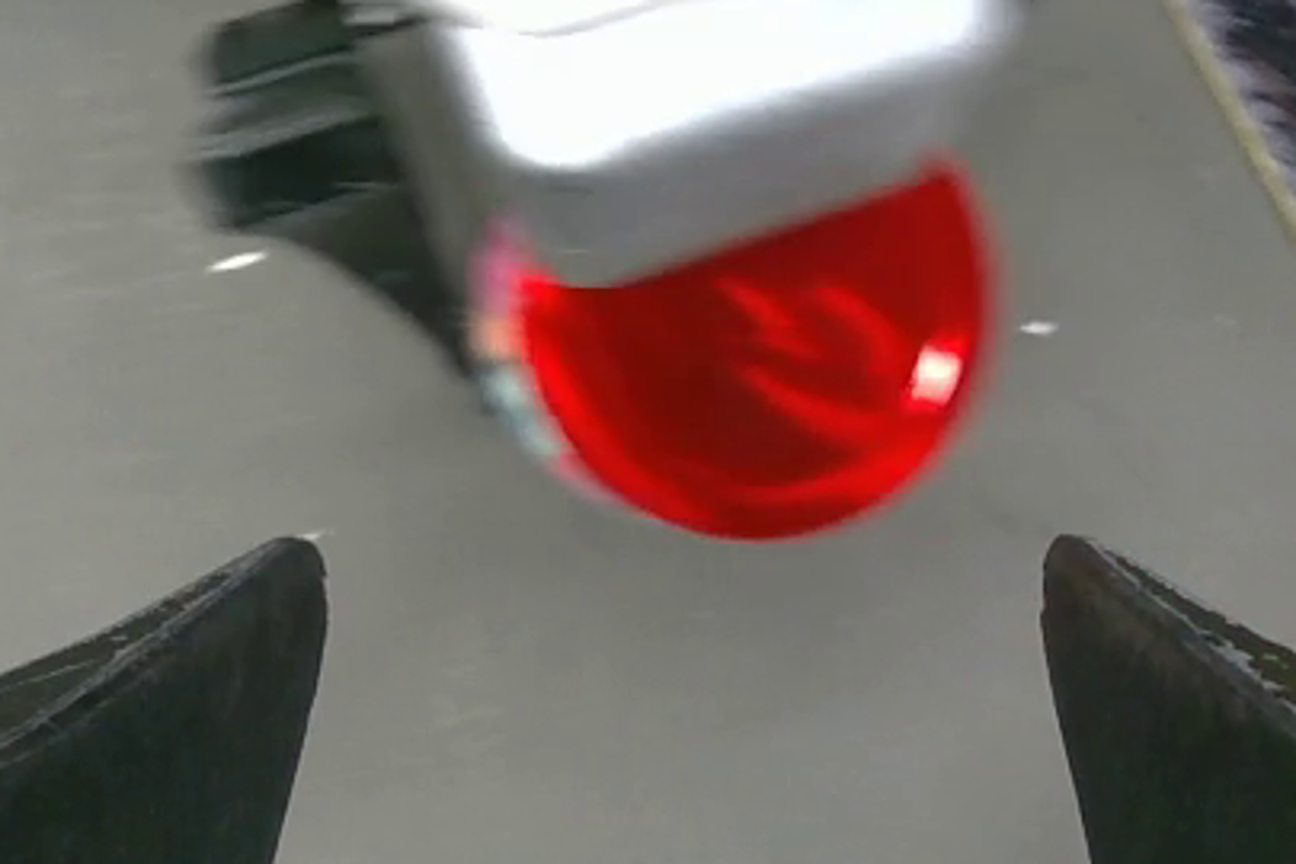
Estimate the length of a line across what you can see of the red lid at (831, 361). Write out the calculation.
Real span ≈ 5.9 cm
Edges: (556, 428), (986, 324)
Apparent span = √((986 - 556)² + (428 - 324)²) = 442 px
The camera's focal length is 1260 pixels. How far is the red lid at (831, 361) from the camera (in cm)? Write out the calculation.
Depth = focal length × real span / apparent span = 1260 × 5.9 / 442 = 16.8 cm
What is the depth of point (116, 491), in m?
0.266
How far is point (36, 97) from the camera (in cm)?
25.7
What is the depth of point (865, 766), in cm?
30.6
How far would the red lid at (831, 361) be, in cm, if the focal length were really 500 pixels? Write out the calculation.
Depth = focal length × real span / apparent span = 500 × 5.9 / 442 = 6.7 cm
